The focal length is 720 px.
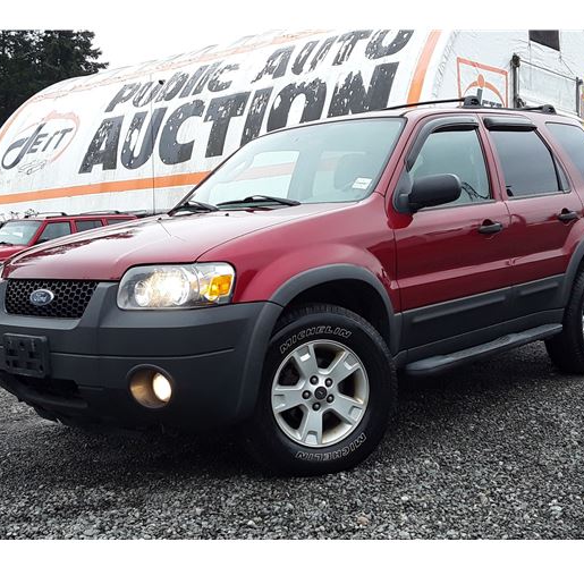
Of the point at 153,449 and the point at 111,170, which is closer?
the point at 153,449

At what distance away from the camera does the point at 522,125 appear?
16.1 ft

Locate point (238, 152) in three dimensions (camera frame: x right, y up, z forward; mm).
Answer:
(-357, 935, 4794)

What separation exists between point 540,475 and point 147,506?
5.87ft

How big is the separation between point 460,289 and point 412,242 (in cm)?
48

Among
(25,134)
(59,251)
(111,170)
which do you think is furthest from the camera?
(25,134)

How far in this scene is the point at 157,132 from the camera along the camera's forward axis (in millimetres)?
19192

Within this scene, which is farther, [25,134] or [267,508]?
[25,134]

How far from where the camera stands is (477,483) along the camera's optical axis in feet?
10.6

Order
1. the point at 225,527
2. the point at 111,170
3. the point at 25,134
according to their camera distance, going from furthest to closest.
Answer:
the point at 25,134
the point at 111,170
the point at 225,527

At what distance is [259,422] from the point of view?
10.2 feet

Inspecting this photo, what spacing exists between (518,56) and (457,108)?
1251cm

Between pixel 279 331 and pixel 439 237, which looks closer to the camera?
pixel 279 331

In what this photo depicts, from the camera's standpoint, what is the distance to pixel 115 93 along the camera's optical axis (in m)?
21.9

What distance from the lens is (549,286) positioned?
15.5 ft

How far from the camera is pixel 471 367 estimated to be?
5.49 meters

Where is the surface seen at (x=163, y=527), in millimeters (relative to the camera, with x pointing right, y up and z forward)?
(-512, -943, 2880)

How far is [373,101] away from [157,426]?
39.6ft

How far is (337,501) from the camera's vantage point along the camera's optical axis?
3.07m

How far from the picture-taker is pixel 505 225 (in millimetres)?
4350

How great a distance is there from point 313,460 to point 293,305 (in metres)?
0.72

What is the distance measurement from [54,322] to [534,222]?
303 cm

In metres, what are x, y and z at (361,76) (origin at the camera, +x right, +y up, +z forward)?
(1.43, 4.45, 14.71)
